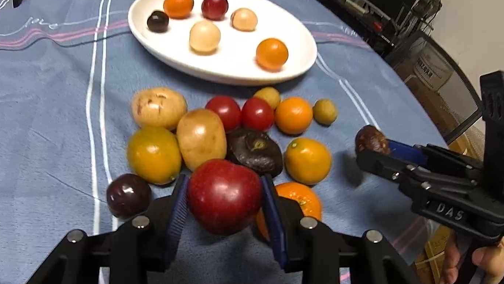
In a camera frame with z pointing forward, is the z-offset from the red apple to the mangosteen positive or negative? Answer in JSON.
=> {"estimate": "positive"}
If the mangosteen were perfectly sharp in this shot, would any blur on the red apple come from it being in front of the focus or behind the focus? Answer in JSON.
=> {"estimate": "in front of the focus"}
To shift the view from the mangosteen toward the red apple, should the camera pan left or right? Answer in JSON.
=> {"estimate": "left"}
In a mirrored copy of this image, which would be further right, the mangosteen or the dark plum? Answer in JSON.
=> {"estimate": "the dark plum"}
If a bug swapped left and right in a detector, which object would it wrongly call the right one, the red apple or the dark plum? Answer in JSON.
=> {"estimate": "the dark plum"}
